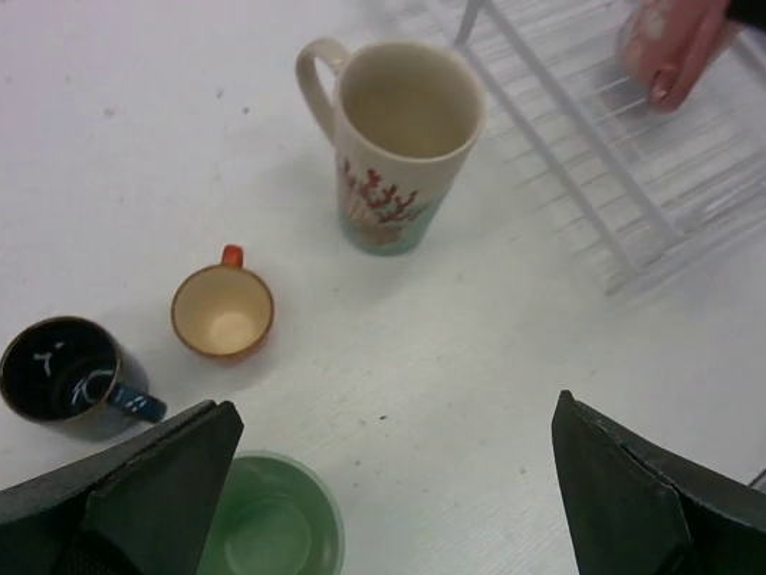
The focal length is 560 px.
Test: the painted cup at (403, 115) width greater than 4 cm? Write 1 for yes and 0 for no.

1

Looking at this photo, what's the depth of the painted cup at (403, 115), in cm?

The painted cup at (403, 115) sits about 38.7 cm away.

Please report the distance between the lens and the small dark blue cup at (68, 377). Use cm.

It's roughly 35.8 cm from the lens.

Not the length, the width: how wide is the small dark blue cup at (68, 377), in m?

Something like 0.063 m.

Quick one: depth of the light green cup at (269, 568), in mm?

371 mm from the camera.

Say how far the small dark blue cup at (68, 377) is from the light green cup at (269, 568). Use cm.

About 18.0 cm, straight-line.

